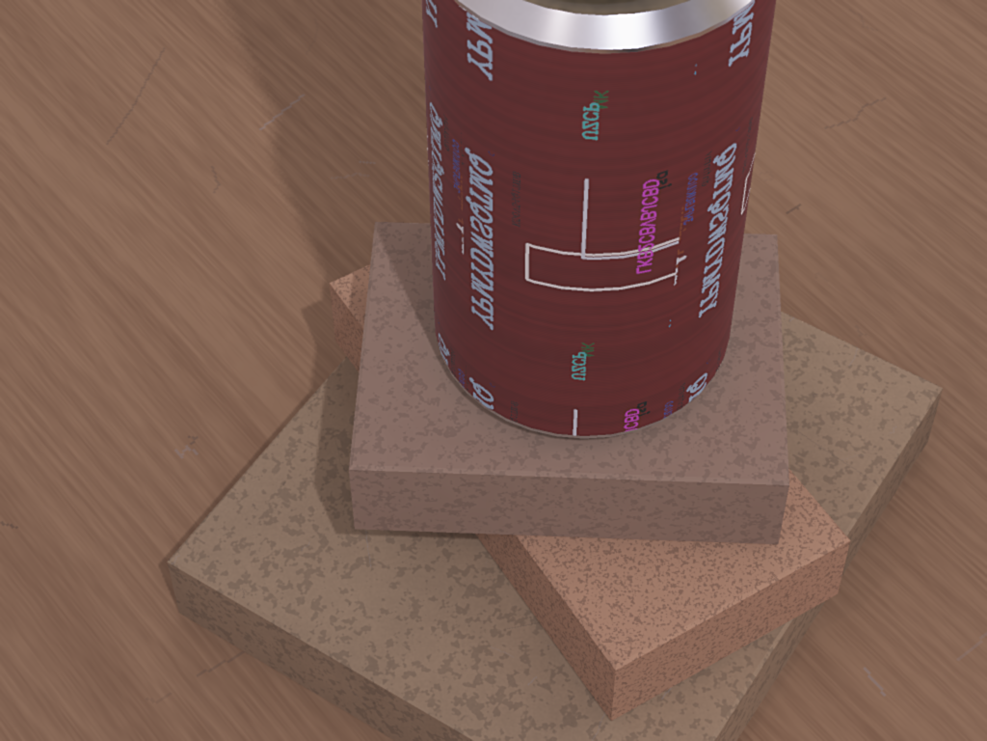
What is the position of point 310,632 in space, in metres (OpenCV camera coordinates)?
(-0.042, 0.060, 0.484)

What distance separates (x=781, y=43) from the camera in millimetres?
637

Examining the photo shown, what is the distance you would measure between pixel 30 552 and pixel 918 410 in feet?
0.73

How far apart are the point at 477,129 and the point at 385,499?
10.4 centimetres

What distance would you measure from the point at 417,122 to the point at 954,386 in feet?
0.57

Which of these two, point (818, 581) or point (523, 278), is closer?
point (523, 278)

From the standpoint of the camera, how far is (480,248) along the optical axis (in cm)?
41.5

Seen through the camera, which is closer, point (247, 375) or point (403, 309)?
point (403, 309)

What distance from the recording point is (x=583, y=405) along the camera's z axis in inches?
17.40

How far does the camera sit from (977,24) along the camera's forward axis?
0.64 meters

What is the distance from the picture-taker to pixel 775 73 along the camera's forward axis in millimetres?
629

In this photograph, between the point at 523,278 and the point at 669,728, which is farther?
the point at 669,728

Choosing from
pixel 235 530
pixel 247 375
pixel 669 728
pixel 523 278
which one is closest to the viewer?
pixel 523 278

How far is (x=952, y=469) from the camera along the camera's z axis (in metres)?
0.54

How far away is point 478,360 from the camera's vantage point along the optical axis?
0.45 meters

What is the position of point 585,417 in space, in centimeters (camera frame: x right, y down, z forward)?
(1.9, 1.0, 44.5)

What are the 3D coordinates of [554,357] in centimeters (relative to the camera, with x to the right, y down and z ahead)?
(1.3, -0.3, 43.0)

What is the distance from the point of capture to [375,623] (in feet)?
1.59

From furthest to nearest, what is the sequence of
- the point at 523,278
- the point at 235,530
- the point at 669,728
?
the point at 235,530
the point at 669,728
the point at 523,278

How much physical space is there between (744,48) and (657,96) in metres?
0.02

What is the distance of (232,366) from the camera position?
56.2 cm

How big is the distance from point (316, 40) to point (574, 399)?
23.5 centimetres
